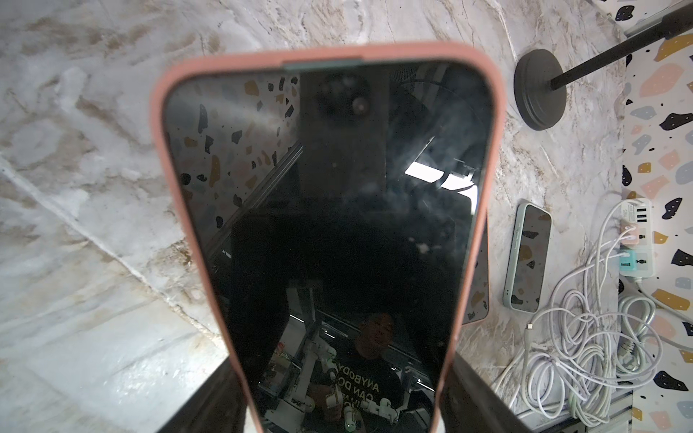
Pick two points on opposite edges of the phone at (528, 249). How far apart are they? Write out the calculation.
Physical size ≈ 14.7 cm
Edge pixels: (519, 310), (536, 206)
Apparent size = √((536 - 519)² + (310 - 206)²) = 105 px
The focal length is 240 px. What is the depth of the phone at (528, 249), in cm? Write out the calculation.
Distance from the camera = focal length × physical size / apparent size = 240 × 14.7 / 105 = 33.6 cm
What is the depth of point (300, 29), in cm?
23.2
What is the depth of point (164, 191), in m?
0.189
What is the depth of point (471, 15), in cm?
32.7
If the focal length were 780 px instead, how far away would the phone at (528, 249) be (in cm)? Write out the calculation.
Distance from the camera = focal length × physical size / apparent size = 780 × 14.7 / 105 = 109.2 cm
